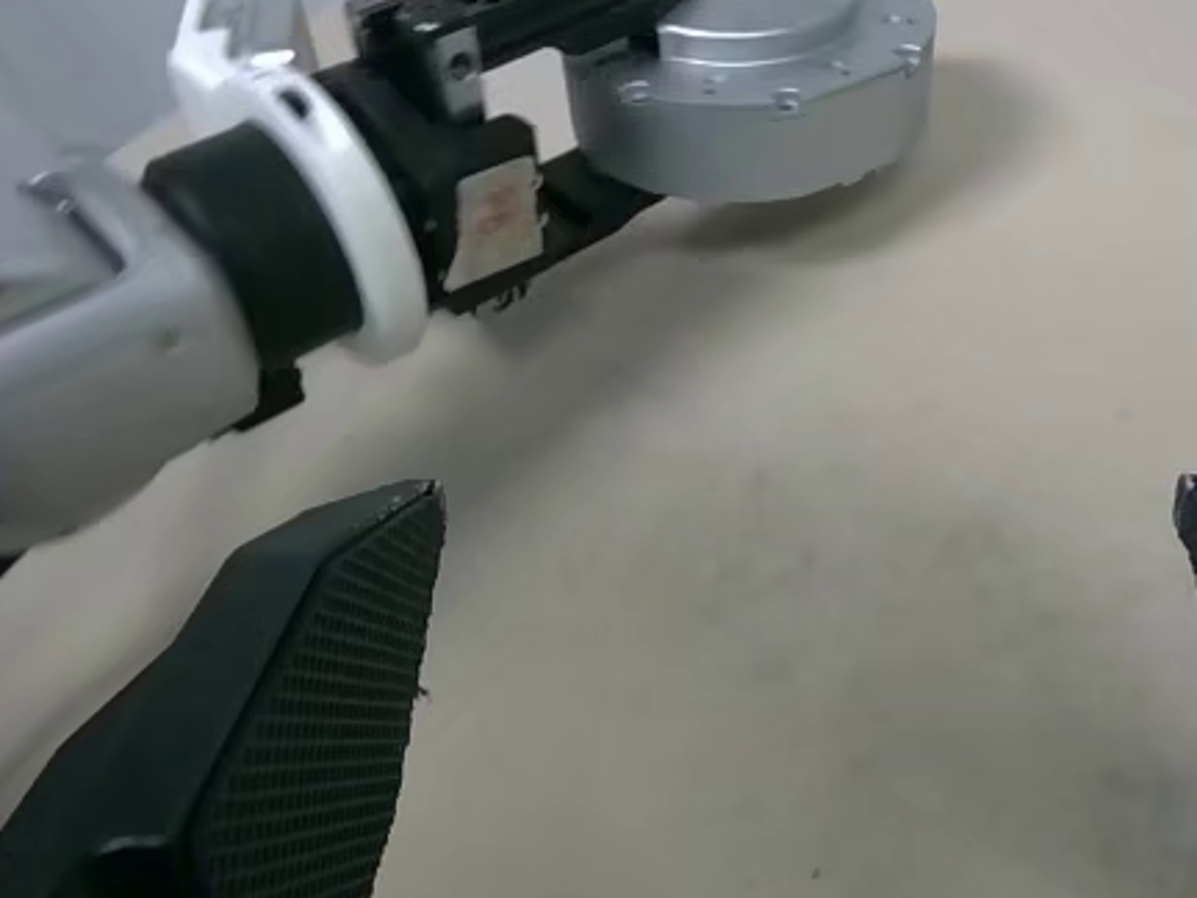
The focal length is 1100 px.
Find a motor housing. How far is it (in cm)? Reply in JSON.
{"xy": [766, 73], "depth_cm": 24.6}
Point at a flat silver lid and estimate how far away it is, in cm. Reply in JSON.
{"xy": [782, 6], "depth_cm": 25.4}
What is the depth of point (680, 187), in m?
0.26
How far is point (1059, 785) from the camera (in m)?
0.16
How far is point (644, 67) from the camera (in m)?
0.25
